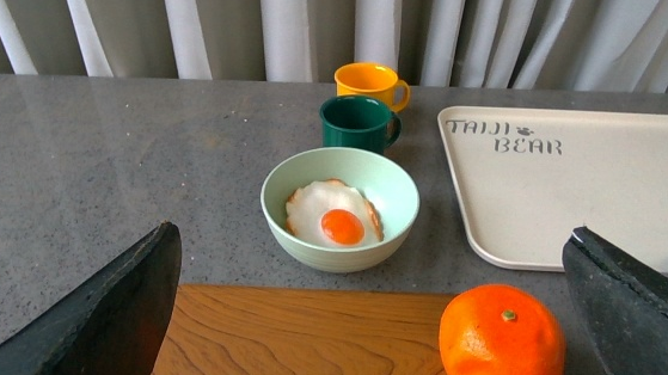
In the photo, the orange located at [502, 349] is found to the right of the gripper.
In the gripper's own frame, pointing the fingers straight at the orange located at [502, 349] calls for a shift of 3.5 inches right and 6.4 inches down.
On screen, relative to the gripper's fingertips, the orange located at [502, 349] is lower.
